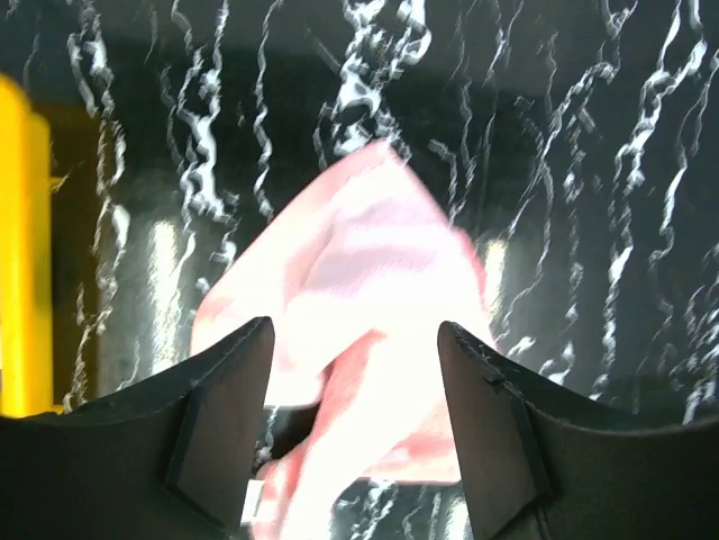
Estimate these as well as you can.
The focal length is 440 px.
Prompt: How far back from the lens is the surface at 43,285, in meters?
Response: 0.262 m from the camera.

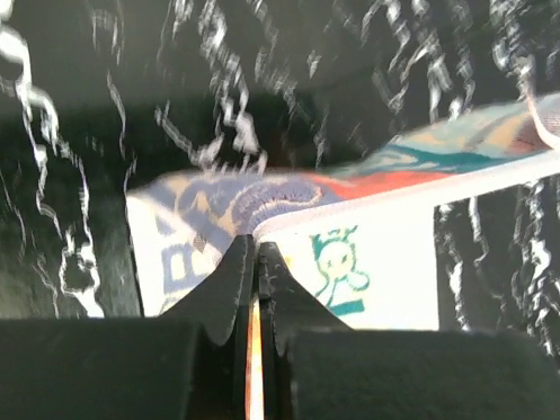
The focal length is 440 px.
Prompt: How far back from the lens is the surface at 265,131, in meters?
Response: 0.338 m from the camera.

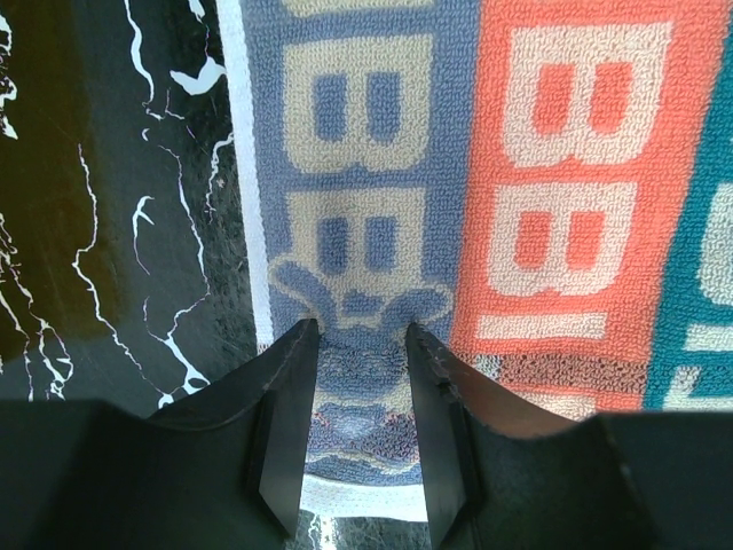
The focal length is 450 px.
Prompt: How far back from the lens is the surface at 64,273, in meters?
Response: 0.157 m from the camera.

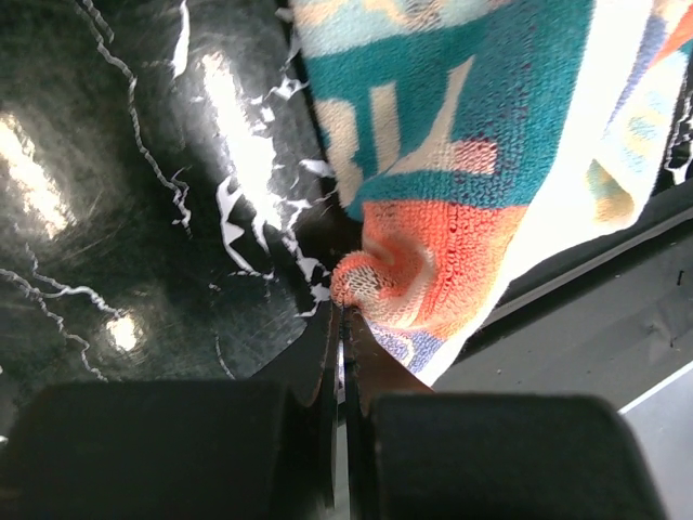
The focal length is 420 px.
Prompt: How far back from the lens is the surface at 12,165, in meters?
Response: 0.112 m from the camera.

